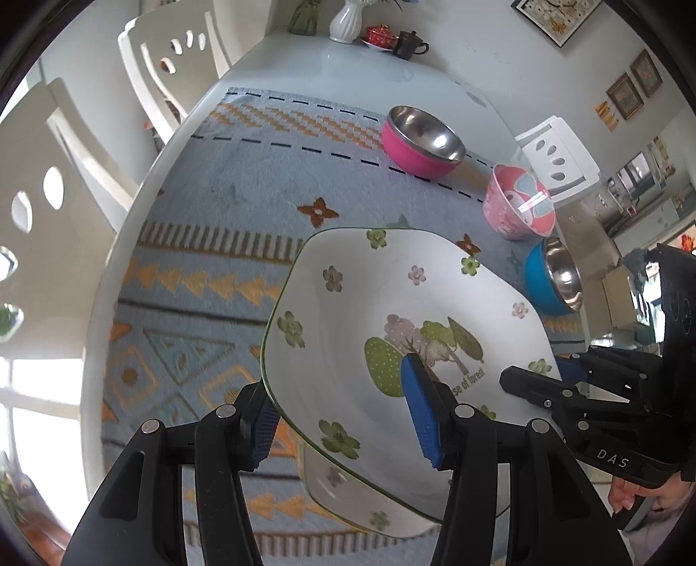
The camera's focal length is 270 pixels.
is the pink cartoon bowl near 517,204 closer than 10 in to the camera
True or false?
false

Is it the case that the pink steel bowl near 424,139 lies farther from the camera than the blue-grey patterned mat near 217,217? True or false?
true

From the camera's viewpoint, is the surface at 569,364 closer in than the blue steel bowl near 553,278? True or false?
true

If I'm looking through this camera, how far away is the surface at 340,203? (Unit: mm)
283 mm

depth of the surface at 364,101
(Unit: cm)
39.1 cm

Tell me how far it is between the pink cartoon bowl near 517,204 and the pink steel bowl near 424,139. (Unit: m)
0.198 m

